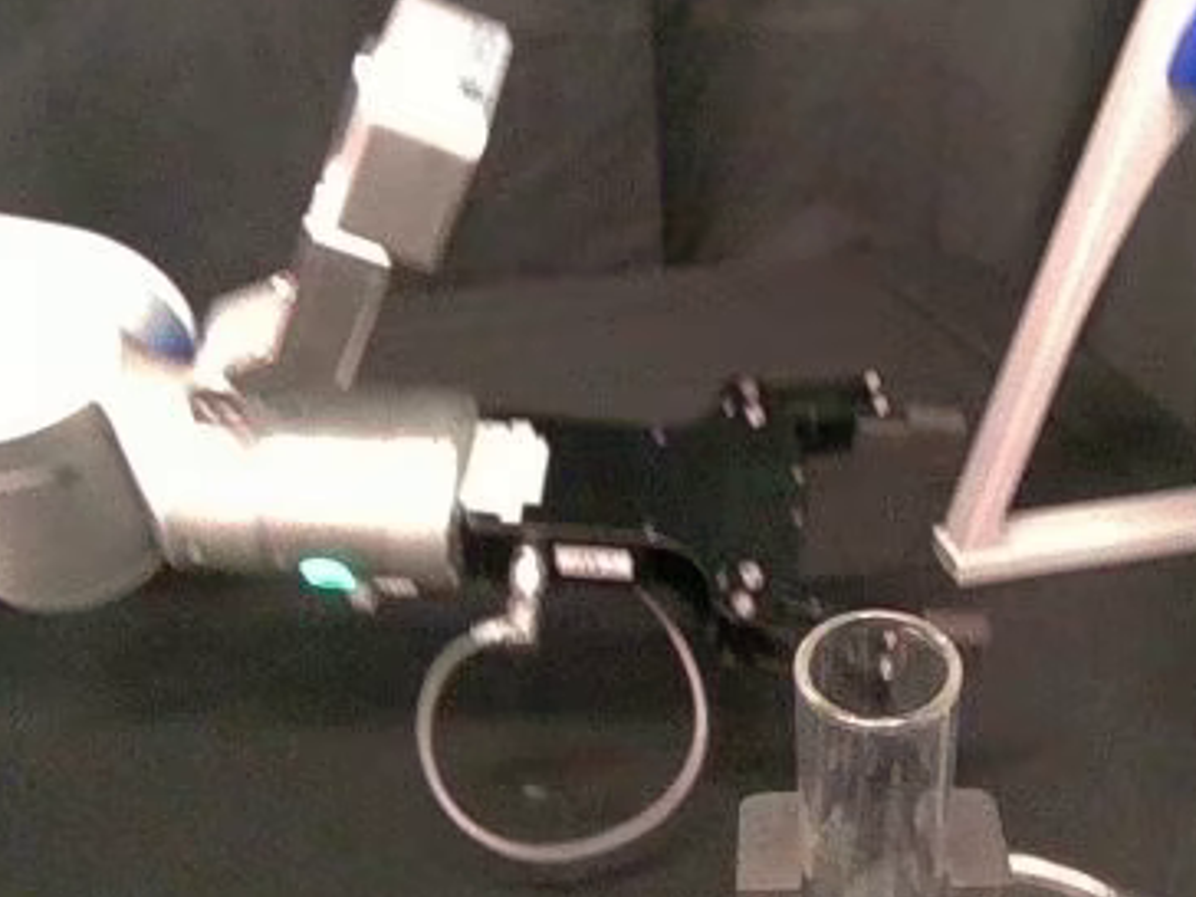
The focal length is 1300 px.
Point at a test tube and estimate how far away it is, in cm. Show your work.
Position in the image: (878, 678)
Opposite edges: (803, 854), (944, 854)
Apparent span = 944 - 803 = 141 px
Real span: about 1.5 cm
Distance = focal length * real span / apparent span = 1300 * 1.5 / 141 = 13.8 cm
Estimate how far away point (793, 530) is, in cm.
36.8
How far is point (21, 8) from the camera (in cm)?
64.2
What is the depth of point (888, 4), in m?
0.774
